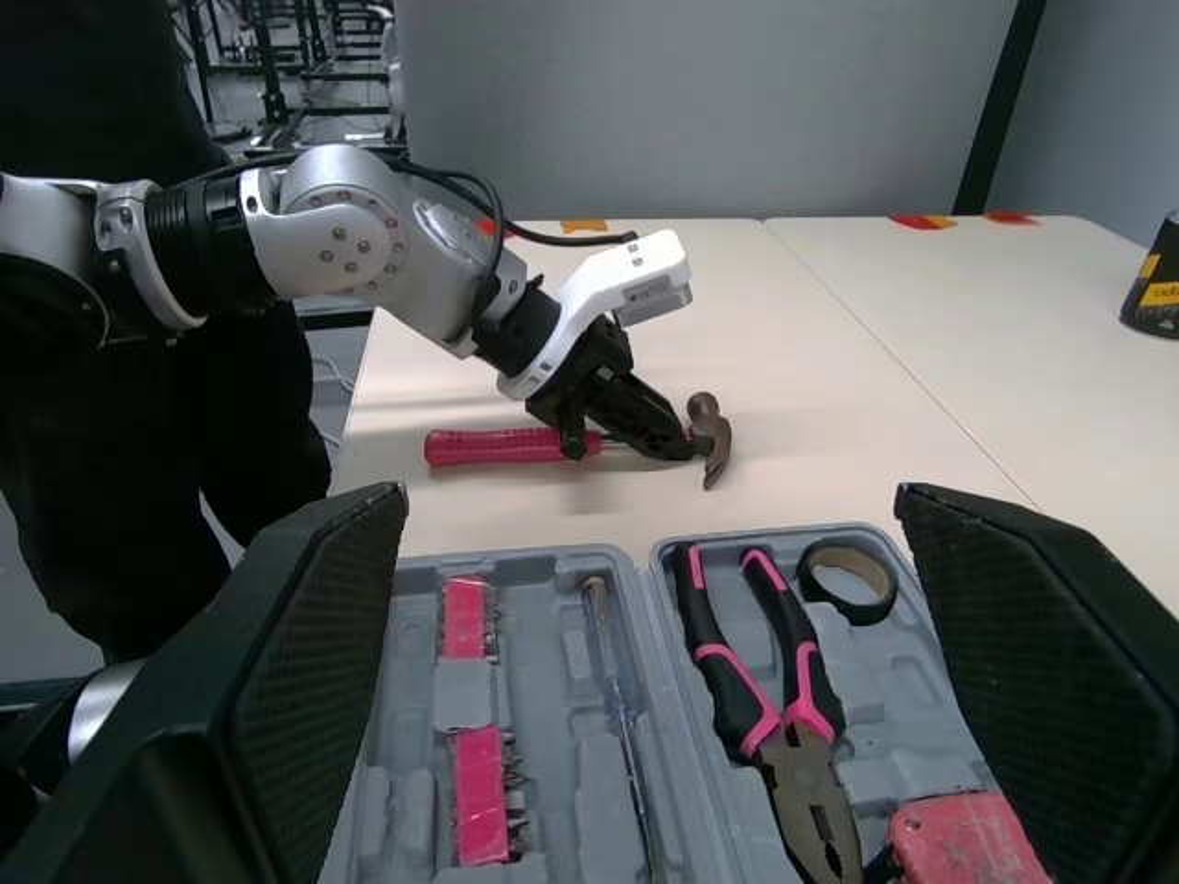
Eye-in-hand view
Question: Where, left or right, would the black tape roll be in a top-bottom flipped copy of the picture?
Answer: right

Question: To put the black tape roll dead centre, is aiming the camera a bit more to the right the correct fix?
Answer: yes

